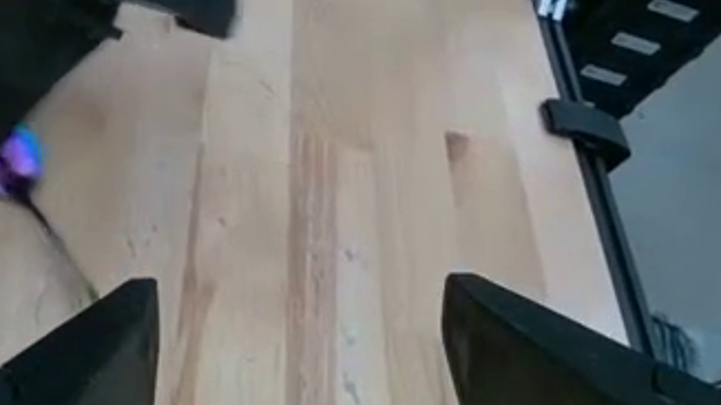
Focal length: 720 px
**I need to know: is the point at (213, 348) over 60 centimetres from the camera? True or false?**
false

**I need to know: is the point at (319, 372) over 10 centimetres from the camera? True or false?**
true

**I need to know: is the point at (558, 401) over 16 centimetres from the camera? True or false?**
false

